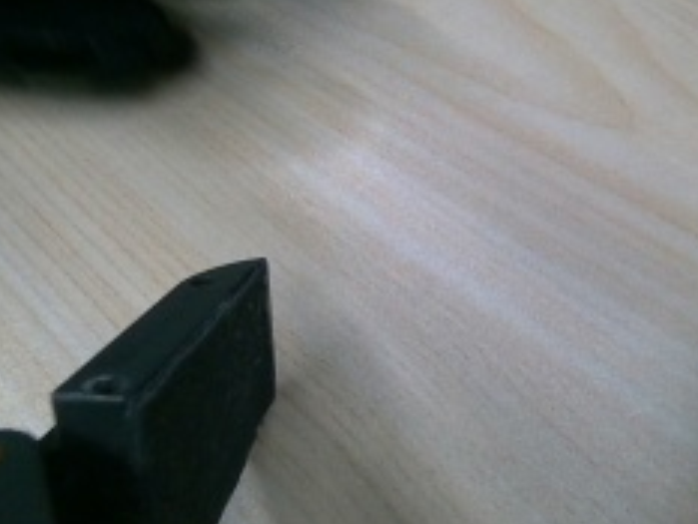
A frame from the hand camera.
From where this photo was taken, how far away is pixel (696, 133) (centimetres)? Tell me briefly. 11.9 cm.
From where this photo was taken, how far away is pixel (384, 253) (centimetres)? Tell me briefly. 11.8 cm.
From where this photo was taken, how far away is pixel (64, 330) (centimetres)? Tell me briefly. 12.1 cm.
